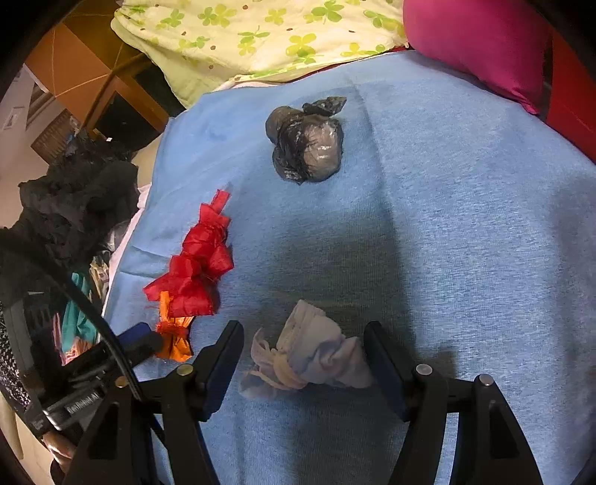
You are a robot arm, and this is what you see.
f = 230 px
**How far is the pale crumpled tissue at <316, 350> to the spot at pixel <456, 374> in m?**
0.075 m

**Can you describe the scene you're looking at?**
I'm looking down at a blue cloth-covered surface that looks like a bed, with crumpled black, red, orange and white items lying on it. A magenta cushion and a yellow floral fabric item are at the far end. Dark clothes are piled off to the left, and my gripper shows at the bottom.

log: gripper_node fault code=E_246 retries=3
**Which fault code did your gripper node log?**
E_246

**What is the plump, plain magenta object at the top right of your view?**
A pillow or cushion

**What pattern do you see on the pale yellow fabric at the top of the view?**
It has a print of green and yellow flowers or leaves.

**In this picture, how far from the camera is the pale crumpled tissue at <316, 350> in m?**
0.100 m

